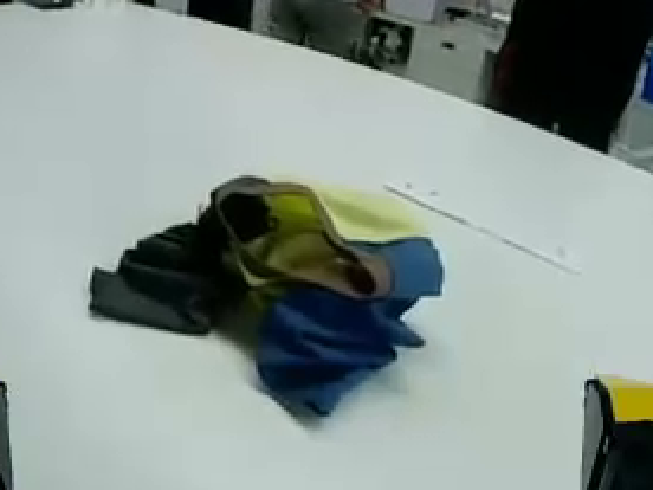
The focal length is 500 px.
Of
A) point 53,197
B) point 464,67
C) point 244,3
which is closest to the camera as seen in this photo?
point 53,197

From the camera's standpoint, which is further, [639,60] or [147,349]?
[639,60]

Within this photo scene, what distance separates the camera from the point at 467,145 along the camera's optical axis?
0.876m

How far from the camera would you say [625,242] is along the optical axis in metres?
0.663

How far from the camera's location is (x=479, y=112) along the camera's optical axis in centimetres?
108.5

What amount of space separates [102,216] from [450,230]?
0.406 metres

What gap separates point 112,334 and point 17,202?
9.14 inches

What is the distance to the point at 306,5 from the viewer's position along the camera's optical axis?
6.112ft

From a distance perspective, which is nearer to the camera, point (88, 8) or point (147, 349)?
point (147, 349)

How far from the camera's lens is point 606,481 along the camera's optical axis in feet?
0.264

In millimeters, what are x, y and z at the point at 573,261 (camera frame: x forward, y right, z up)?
(595, 319, -30)

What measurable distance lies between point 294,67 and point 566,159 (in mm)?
649

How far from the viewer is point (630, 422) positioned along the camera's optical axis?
8.8 centimetres

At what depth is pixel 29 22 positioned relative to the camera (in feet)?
3.857

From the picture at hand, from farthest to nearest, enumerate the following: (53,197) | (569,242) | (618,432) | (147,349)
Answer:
(569,242) > (53,197) > (147,349) > (618,432)

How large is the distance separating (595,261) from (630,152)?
1384 millimetres

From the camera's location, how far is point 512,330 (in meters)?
0.464

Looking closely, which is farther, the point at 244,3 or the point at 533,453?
the point at 244,3

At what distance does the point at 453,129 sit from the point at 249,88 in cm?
40.6

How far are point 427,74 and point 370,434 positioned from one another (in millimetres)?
2389

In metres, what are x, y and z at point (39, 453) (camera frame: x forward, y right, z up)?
(0.265, -0.179, -0.141)

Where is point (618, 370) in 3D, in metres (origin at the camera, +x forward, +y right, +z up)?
(0.428, 0.289, -0.134)

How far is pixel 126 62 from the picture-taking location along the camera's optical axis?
961 mm
